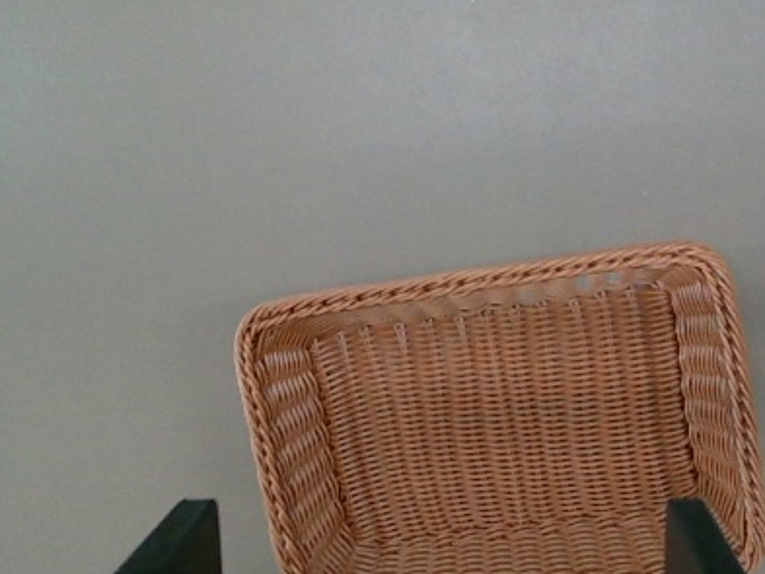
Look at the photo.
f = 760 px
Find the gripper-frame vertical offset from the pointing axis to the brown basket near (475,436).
The gripper should go 5 in down.

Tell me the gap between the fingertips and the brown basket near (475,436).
The brown basket near (475,436) is 16 in away.

